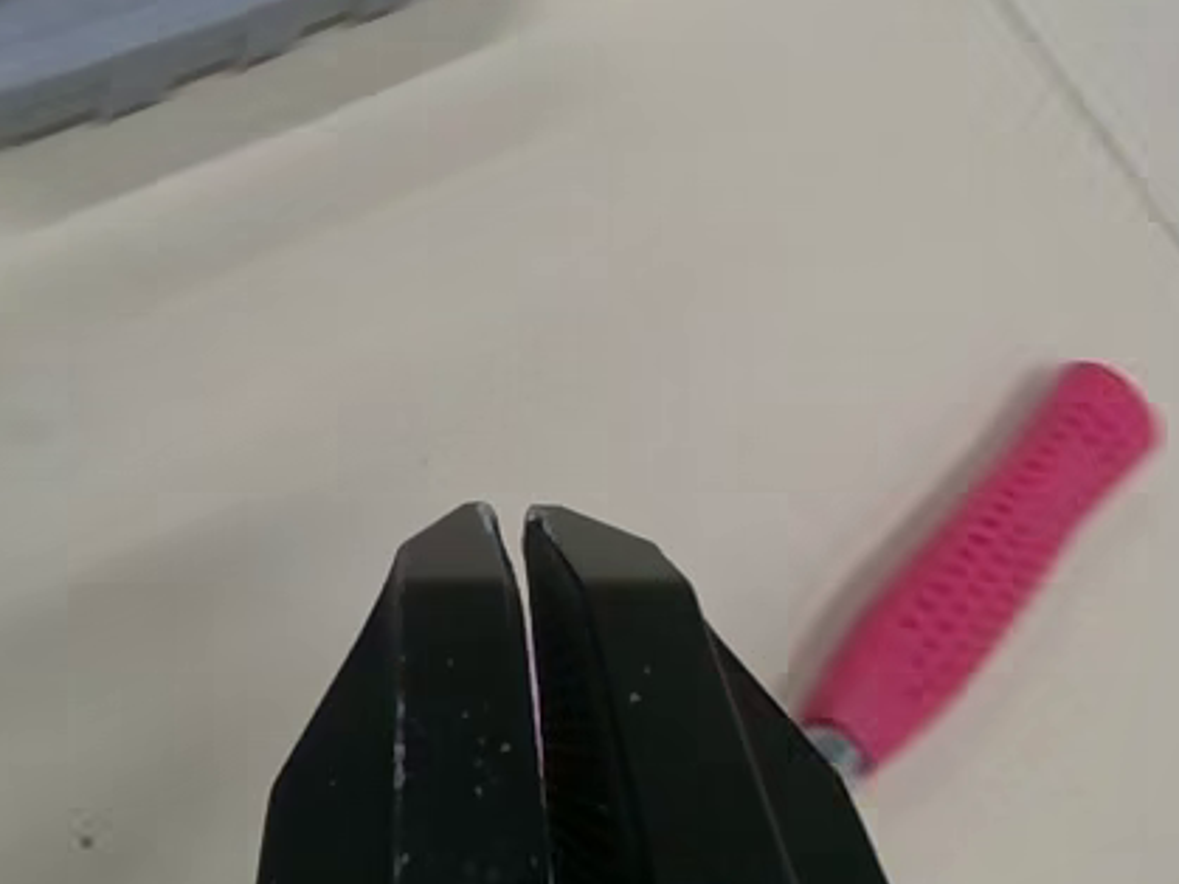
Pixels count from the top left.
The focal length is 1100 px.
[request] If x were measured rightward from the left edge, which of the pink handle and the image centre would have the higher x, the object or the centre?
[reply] the object
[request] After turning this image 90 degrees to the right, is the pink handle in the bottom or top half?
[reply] bottom
